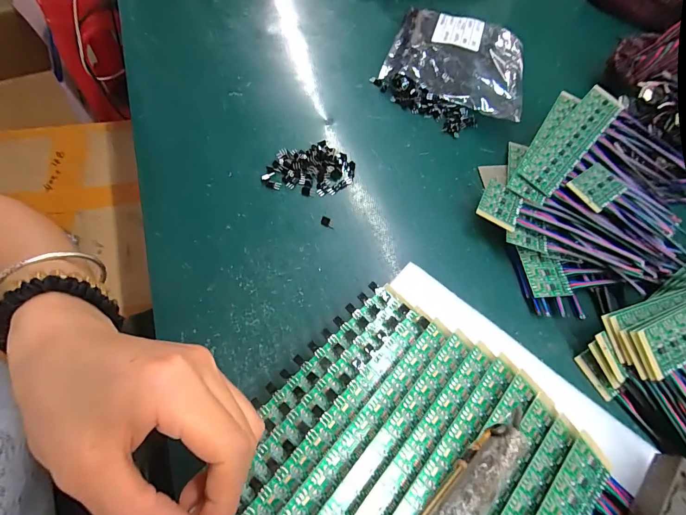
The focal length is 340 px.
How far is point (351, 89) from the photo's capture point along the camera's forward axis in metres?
0.36

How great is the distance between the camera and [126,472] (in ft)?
0.44

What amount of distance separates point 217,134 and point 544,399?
1.102ft

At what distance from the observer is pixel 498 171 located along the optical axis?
0.32 m

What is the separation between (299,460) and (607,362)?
21.7 centimetres

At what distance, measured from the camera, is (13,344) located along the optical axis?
0.440 ft

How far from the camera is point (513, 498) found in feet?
0.59

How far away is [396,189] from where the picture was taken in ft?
1.02

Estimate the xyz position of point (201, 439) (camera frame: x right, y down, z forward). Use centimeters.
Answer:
(-5.6, 7.2, 13.7)

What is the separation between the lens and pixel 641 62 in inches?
14.02

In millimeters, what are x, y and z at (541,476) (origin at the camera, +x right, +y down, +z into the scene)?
(108, 119, 187)

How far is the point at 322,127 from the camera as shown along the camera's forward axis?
334mm

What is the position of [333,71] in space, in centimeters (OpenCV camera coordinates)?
(-1.1, -20.2, 37.3)

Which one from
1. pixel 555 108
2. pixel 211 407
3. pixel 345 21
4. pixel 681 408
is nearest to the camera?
pixel 211 407

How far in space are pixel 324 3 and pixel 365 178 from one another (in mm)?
267

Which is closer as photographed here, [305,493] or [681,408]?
[305,493]

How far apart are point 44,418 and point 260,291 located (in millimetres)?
141

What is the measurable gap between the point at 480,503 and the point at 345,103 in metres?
0.34

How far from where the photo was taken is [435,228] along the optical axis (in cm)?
29.4

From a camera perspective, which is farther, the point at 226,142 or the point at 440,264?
the point at 226,142

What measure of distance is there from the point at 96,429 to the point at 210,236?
0.17 meters

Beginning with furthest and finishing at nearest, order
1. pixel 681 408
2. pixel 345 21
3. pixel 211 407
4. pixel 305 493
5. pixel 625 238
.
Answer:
pixel 345 21
pixel 625 238
pixel 681 408
pixel 305 493
pixel 211 407
